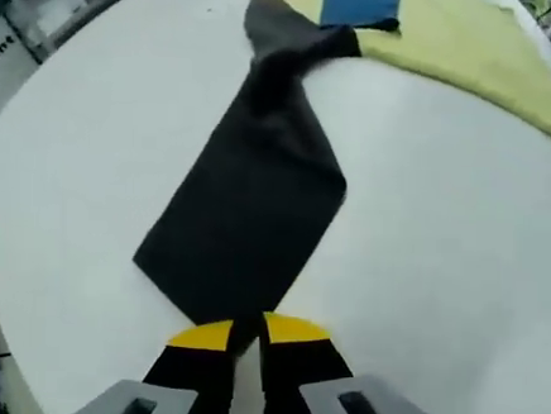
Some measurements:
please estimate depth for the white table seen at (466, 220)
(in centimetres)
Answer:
12.9 cm
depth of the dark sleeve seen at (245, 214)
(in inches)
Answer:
5.9 in
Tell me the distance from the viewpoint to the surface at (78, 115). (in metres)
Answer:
0.249 m
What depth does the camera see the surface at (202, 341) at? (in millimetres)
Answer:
87 mm
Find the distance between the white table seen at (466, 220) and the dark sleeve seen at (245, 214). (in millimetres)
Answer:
132 mm
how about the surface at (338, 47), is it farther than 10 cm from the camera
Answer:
Yes
